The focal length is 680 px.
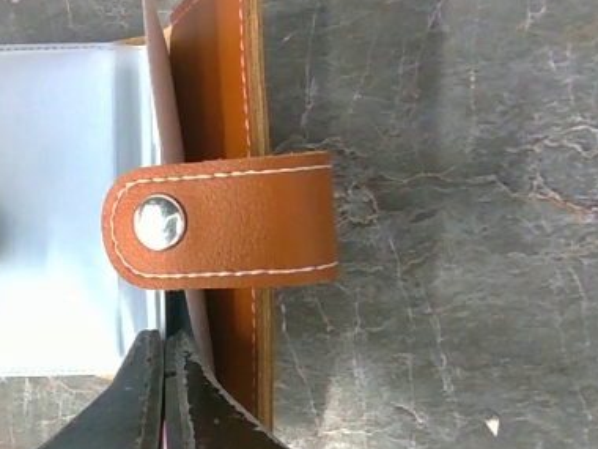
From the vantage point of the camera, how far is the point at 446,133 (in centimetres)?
17.0

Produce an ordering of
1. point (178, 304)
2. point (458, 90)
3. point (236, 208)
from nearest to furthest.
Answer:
point (236, 208)
point (178, 304)
point (458, 90)

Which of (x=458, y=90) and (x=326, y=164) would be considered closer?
(x=326, y=164)

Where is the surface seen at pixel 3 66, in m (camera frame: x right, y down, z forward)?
(-0.085, -0.046, 0.187)

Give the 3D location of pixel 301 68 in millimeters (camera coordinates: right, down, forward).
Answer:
(0, -41, 184)

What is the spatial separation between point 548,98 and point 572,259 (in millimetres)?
35

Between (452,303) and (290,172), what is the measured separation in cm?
6.8

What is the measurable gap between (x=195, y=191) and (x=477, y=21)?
0.086 metres

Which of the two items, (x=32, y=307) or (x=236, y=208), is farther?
(x=32, y=307)

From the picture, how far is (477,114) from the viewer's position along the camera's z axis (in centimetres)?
16.7

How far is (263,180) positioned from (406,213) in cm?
6.4

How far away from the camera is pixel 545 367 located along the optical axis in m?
0.161

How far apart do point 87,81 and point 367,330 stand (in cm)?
10.3

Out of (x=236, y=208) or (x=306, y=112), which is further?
(x=306, y=112)

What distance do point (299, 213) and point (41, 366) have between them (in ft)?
0.349

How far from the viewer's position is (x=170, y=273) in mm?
117

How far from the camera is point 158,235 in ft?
0.383

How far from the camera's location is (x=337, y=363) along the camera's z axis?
17.9 cm

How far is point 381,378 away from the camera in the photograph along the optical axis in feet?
0.573

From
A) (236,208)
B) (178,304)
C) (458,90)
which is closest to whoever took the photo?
(236,208)

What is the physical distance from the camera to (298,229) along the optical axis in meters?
0.118

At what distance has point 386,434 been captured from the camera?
17.4 centimetres

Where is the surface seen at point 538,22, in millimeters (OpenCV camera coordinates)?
(51, -44, 163)
